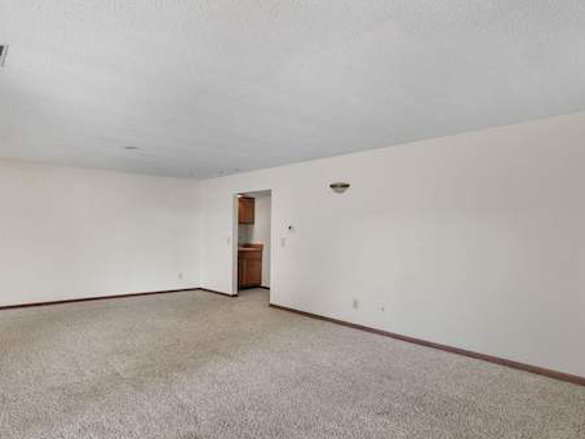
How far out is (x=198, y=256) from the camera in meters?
7.59

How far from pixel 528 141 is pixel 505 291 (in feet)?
4.67

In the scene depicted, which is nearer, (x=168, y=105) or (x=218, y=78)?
(x=218, y=78)

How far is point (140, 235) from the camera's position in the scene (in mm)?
6744

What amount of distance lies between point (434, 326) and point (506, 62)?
9.17 ft

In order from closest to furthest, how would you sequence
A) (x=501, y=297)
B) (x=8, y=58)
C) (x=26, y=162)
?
1. (x=8, y=58)
2. (x=501, y=297)
3. (x=26, y=162)

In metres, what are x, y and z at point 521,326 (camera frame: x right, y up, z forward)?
(2.15, -1.01, 3.59)

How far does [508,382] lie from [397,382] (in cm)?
96

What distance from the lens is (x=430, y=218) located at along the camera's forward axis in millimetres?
4224

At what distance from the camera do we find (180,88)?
2676 millimetres

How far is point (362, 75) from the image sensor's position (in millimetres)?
2531

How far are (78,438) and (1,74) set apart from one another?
2380 millimetres

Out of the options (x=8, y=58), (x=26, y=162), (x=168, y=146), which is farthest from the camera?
(x=26, y=162)

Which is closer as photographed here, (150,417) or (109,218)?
(150,417)

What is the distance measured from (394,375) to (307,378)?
0.80m

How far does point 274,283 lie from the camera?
6009mm

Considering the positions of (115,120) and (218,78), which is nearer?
(218,78)

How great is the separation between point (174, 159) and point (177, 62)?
3.19 meters

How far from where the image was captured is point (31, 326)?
4434 mm

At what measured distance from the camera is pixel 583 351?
3270 millimetres

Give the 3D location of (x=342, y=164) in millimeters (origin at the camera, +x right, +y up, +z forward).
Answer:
(665, 737, 5099)

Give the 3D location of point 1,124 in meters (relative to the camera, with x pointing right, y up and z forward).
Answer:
(-2.88, 0.94, 3.51)

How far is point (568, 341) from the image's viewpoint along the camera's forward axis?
10.9 ft
